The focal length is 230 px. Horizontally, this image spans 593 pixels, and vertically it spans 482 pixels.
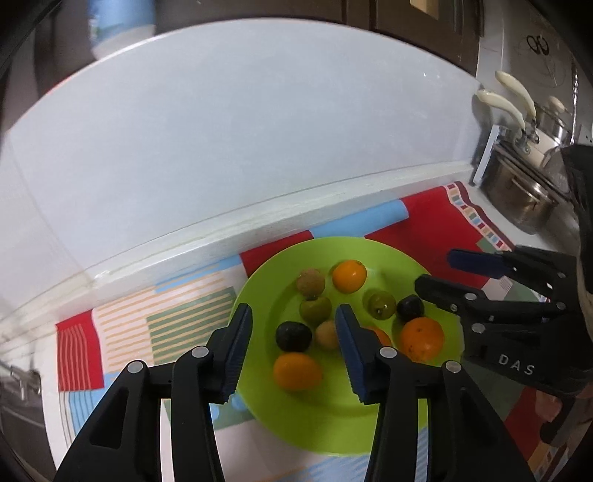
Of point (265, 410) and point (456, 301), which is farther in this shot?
point (265, 410)

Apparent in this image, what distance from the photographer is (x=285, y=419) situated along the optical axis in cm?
13.5

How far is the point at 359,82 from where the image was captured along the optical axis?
0.574 feet

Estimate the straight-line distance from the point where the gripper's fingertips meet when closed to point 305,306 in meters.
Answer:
0.061

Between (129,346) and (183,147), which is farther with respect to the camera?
(129,346)

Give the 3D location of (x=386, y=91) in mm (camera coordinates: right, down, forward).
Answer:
(103, -177, 192)

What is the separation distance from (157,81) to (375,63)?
0.202 meters

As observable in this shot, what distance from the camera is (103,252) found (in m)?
0.177

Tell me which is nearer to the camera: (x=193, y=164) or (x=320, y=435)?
(x=320, y=435)

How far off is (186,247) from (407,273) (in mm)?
234

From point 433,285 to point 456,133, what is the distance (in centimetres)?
34.5

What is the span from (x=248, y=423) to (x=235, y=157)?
8.99 inches

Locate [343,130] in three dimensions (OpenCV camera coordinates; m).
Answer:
(0.053, -0.128, 0.213)

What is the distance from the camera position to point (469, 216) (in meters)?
0.311

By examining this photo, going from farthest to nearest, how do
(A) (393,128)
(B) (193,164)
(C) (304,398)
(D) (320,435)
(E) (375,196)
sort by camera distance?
1. (E) (375,196)
2. (A) (393,128)
3. (B) (193,164)
4. (C) (304,398)
5. (D) (320,435)

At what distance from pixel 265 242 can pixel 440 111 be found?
0.321 m

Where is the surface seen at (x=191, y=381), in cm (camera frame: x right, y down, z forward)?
(-3.4, 4.3, 6.1)

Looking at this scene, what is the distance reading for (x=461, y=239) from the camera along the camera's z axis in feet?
0.901

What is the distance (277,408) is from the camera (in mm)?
142

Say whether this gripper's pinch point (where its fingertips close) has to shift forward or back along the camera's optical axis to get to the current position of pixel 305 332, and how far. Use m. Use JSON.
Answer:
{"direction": "forward", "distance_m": 0.044}

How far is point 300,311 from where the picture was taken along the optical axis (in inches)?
7.56

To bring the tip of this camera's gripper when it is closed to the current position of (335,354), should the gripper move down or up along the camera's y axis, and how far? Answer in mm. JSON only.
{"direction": "down", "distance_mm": 54}

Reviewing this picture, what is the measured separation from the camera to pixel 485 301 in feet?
0.290

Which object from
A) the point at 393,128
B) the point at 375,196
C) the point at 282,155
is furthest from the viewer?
the point at 375,196

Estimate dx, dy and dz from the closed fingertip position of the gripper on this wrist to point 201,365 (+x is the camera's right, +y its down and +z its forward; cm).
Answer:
(-3.4, 0.7, -5.9)

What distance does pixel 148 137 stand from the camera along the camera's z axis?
136 mm

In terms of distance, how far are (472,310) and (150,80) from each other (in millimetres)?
252
